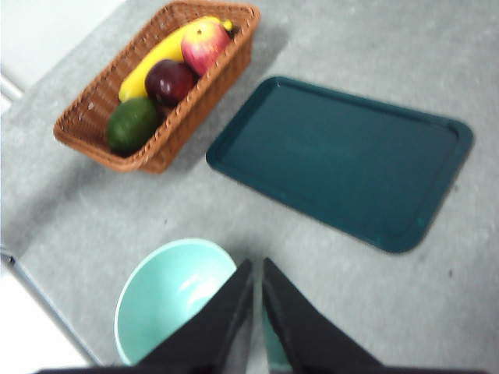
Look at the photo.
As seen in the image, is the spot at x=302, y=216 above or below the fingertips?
Above
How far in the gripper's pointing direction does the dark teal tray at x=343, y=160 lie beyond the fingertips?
26.5 cm
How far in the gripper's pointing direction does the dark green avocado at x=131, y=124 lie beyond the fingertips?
34.0 cm
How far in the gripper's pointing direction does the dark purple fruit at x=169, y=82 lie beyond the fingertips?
37.8 cm
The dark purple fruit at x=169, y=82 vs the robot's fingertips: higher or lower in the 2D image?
Higher
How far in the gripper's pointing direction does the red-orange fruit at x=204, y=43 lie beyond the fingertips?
40.3 cm
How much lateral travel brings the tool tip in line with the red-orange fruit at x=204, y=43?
6.8 cm to the left
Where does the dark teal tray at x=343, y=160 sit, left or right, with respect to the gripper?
Right
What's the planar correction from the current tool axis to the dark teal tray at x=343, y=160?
9.6 cm to the right, 4.1 cm down
